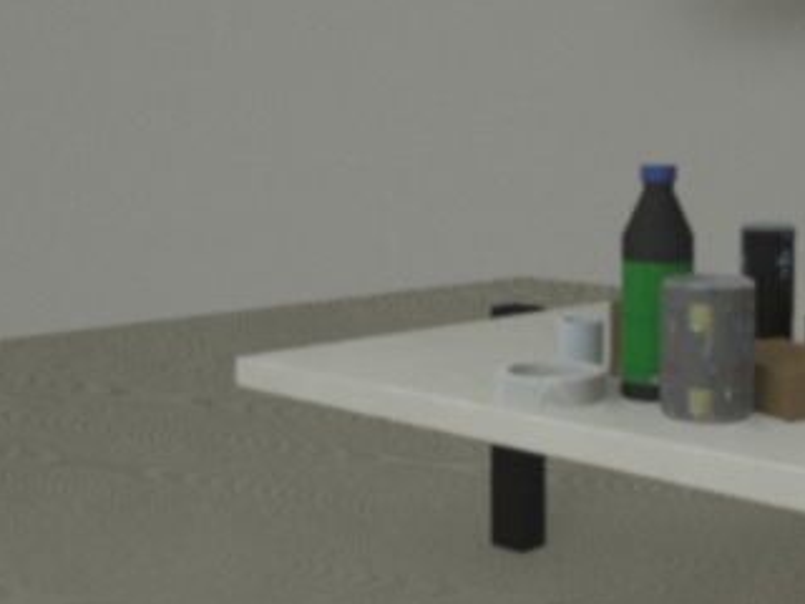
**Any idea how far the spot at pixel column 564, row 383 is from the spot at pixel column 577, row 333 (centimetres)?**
11.7

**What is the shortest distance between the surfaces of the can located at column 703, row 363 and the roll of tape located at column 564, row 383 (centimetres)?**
5.8

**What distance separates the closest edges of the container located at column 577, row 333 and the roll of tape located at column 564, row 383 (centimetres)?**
2.7

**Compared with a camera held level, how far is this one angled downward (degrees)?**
7

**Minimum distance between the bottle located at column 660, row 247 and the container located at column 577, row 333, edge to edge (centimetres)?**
5.1

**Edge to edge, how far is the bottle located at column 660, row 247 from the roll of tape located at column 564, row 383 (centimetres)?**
1.4

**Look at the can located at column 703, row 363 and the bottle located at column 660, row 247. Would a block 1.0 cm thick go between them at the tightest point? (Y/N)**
Y

